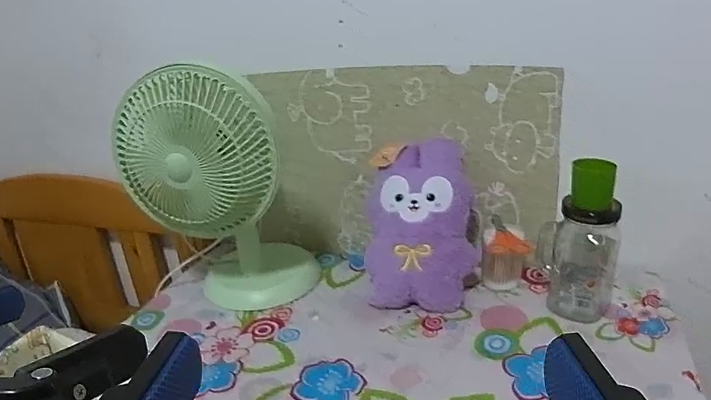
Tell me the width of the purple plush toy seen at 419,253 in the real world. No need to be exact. 0.12 meters.
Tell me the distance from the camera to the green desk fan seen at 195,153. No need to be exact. 0.48 meters.
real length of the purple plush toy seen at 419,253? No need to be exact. 0.22 meters.
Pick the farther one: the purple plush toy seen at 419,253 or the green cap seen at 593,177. The purple plush toy.
